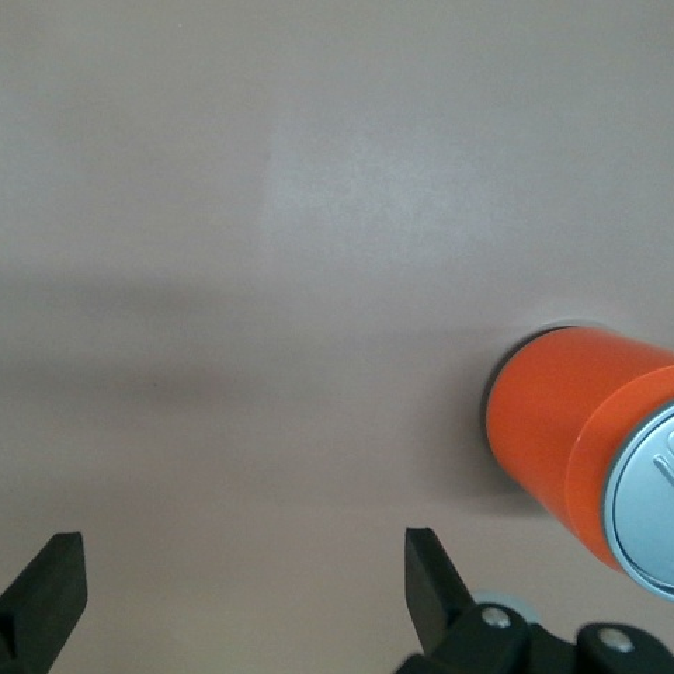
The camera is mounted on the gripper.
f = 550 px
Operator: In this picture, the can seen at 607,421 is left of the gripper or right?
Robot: To grasp the can seen at 607,421, the jaws have to slide right.
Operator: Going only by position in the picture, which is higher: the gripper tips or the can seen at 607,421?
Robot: In the picture, the can seen at 607,421 appears higher than the gripper tips.
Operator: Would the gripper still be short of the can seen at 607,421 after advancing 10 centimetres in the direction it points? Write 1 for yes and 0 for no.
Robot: 1
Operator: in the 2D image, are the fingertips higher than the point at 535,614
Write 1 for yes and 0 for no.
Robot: 1.
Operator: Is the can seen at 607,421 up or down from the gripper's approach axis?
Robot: For pointing at the can seen at 607,421, the required vertical shift in the gripper frame is down.
